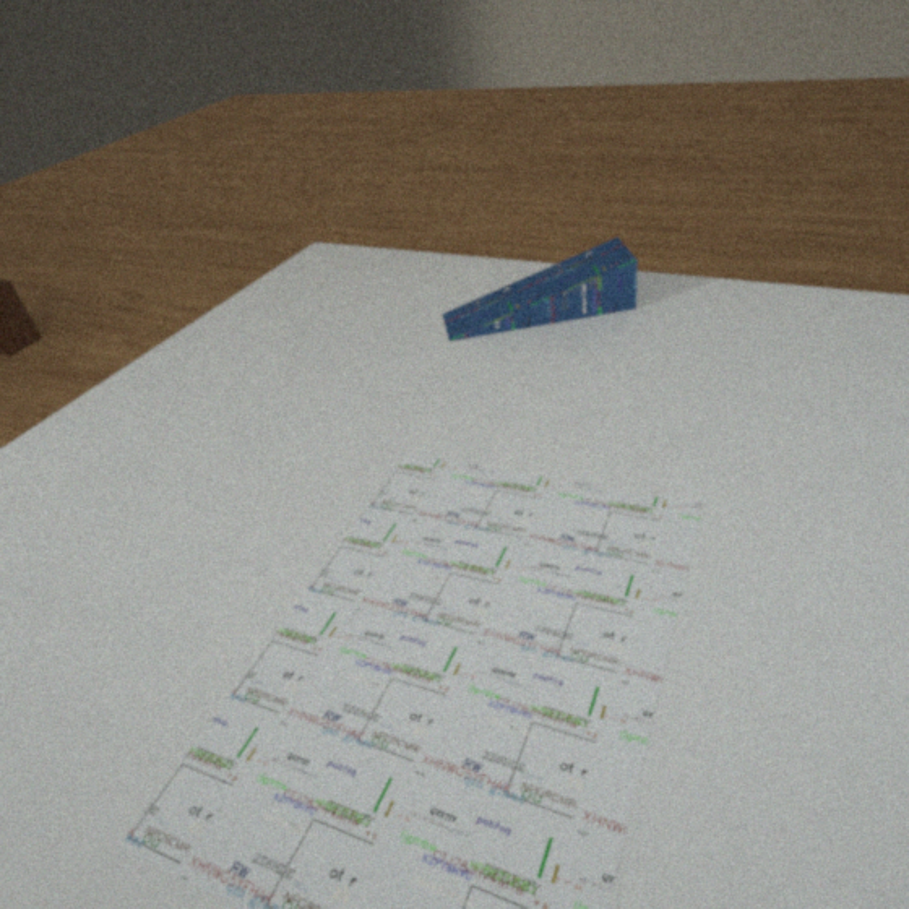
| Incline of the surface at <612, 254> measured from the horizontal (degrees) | 15 |
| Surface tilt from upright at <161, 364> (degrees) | 90 |
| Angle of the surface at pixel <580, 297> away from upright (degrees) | 0 |
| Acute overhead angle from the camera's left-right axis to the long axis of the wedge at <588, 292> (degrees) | 7 |
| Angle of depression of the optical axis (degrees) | 37 |
